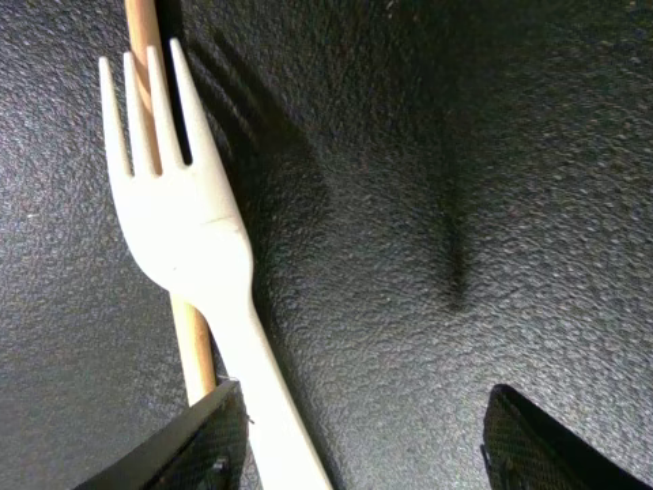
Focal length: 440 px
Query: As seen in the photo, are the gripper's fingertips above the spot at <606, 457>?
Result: Yes
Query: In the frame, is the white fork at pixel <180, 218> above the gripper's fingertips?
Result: Yes
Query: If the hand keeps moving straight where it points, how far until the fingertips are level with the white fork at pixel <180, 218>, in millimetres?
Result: 17 mm
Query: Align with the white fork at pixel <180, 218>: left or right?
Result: Left
